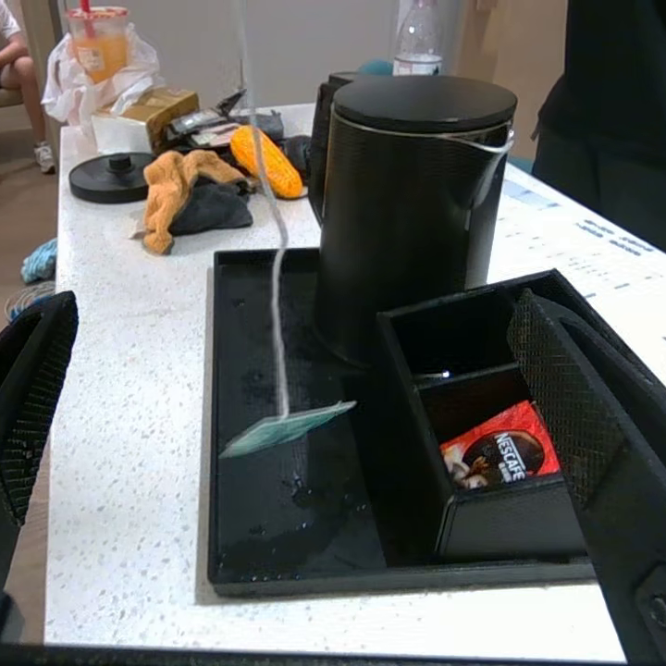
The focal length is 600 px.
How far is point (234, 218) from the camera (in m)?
0.68
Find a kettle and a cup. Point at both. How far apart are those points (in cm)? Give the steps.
Kettle: at (417, 144), depth ≈ 35.7 cm
Cup: at (109, 40), depth ≈ 84.8 cm
Offset in the image plane ≈ 42.7 cm
Depth offset = 84.8 - 35.7 = 49.1 cm
Straight-line distance = √(offset in the image plane² + depth offset²) = √(42.7² + 49.1²) = 65.1 cm
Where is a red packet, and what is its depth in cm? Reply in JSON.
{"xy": [503, 454], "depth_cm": 32.5}
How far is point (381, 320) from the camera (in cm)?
40.6
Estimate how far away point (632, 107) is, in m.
0.71
